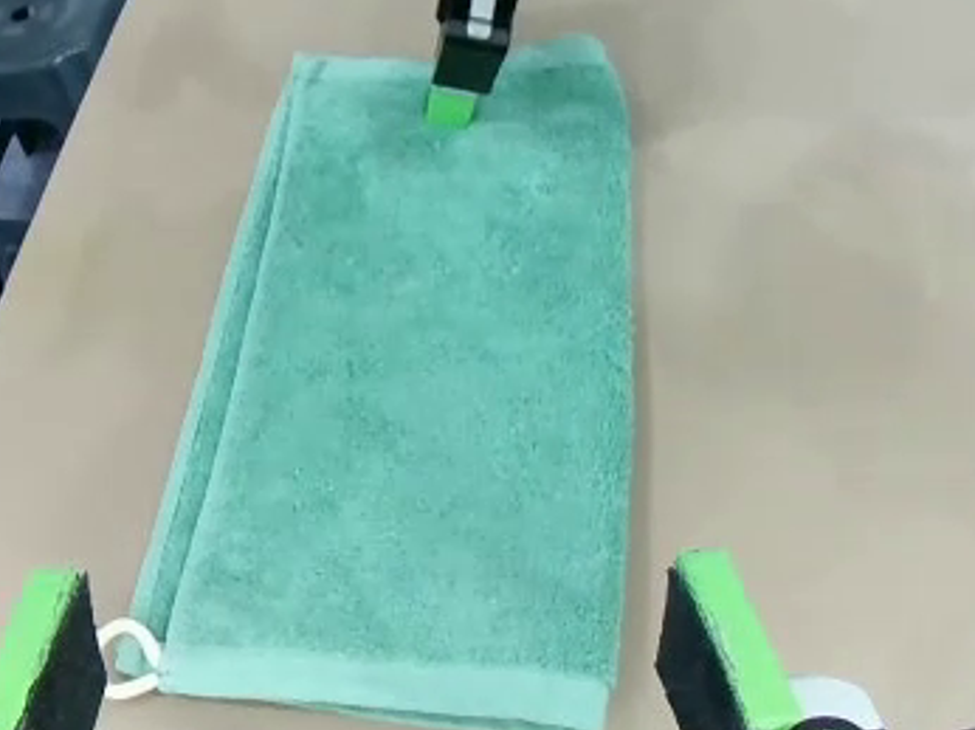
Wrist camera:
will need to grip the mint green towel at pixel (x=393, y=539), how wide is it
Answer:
about 180 millimetres
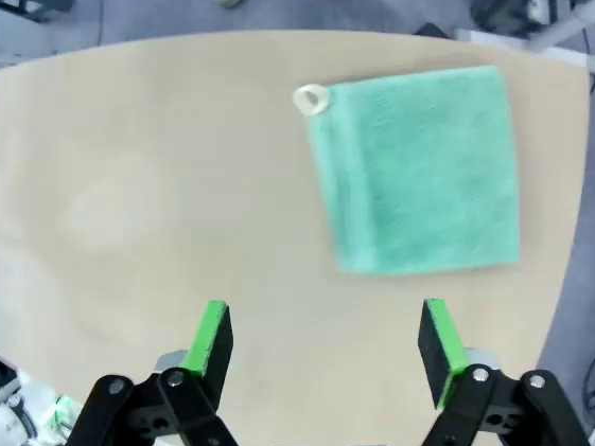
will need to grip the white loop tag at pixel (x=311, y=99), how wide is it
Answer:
about 35 millimetres
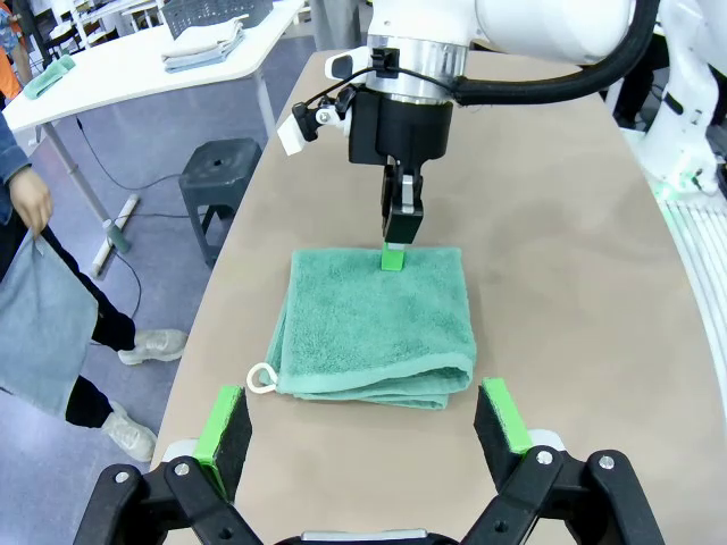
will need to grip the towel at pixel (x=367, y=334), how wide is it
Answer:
about 195 millimetres
